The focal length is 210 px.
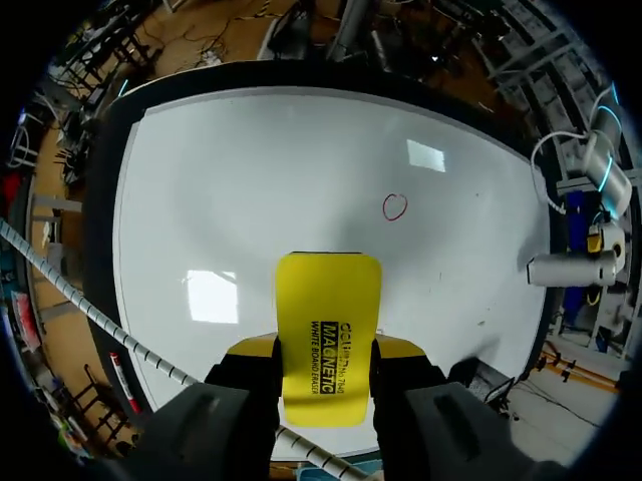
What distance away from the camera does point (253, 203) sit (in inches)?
8.40

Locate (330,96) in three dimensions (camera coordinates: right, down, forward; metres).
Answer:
(0.005, -0.193, 0.225)

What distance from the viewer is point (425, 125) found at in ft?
0.800

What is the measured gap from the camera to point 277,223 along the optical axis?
217 mm

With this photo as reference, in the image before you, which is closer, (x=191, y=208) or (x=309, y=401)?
(x=309, y=401)

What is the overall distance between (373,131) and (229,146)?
17.5 cm

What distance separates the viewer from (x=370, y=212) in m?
0.232

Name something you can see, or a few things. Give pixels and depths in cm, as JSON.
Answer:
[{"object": "held eraser", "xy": [330, 302], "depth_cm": 9.1}]

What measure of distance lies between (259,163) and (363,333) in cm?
20.1

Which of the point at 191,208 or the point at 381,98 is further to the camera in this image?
the point at 381,98

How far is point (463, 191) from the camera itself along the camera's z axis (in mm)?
254

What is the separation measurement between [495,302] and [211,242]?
0.436m

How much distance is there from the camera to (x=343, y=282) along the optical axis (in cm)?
9.3

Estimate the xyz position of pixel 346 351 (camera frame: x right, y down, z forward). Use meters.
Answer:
(0.009, 0.049, 0.089)

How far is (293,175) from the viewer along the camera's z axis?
0.719ft

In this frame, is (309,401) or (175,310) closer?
(309,401)

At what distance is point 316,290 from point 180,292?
202 millimetres

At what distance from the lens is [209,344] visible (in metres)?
0.206
